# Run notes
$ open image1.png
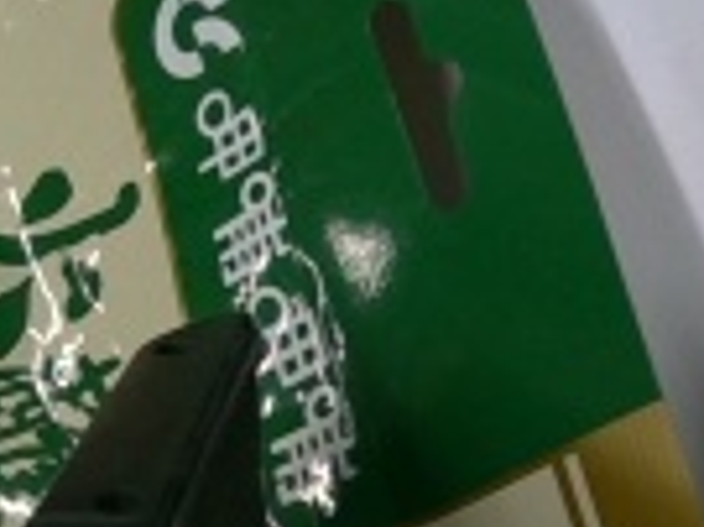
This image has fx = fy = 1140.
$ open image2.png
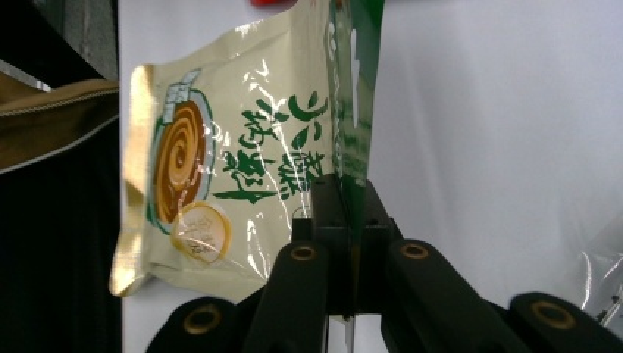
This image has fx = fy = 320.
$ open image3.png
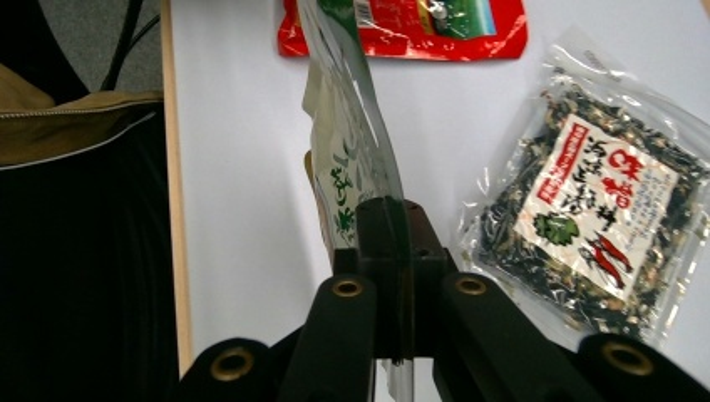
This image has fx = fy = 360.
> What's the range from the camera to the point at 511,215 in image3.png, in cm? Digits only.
27
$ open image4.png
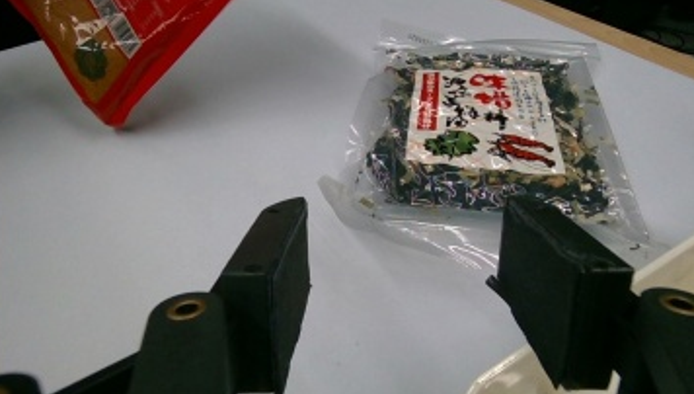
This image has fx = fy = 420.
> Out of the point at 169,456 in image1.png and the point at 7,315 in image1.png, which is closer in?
point at 169,456 in image1.png
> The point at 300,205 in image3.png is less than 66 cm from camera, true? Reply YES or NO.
YES
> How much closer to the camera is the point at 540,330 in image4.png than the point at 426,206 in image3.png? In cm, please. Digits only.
21
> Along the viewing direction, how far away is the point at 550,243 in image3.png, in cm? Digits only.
27
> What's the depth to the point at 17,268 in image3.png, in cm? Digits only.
25
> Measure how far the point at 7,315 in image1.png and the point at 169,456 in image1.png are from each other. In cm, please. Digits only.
7
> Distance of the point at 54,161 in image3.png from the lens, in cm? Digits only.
29
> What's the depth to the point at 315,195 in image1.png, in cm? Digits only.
12
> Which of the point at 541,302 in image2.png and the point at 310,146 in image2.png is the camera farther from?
point at 310,146 in image2.png
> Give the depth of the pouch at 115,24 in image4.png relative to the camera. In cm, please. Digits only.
31
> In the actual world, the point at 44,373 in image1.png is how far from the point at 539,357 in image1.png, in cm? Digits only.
6
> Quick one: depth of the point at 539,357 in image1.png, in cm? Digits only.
10
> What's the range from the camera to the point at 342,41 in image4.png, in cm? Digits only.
42
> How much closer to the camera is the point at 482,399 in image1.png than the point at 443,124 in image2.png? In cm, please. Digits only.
5
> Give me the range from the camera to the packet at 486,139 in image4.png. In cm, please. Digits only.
28
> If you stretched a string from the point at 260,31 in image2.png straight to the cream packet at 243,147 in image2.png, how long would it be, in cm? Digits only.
6
